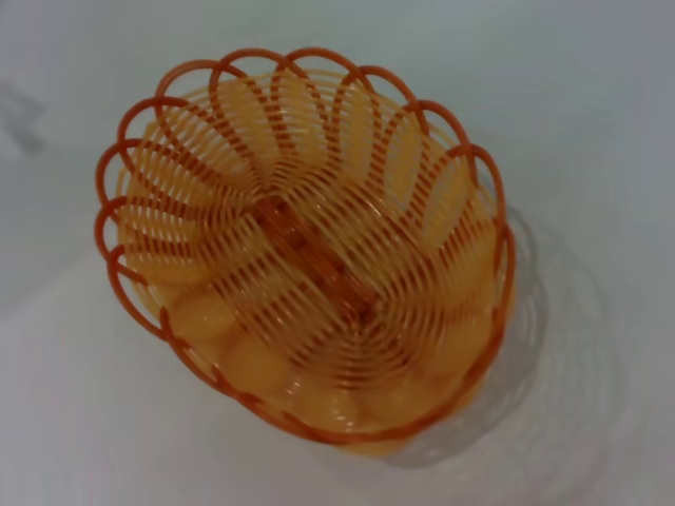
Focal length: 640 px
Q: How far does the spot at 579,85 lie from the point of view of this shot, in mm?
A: 319 mm
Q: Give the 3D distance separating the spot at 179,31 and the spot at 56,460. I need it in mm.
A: 255 mm
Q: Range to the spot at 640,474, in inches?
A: 9.0 in
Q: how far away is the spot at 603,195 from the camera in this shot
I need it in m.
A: 0.286 m
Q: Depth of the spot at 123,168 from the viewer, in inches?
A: 12.6 in
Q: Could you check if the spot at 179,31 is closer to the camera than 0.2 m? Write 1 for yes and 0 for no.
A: 0
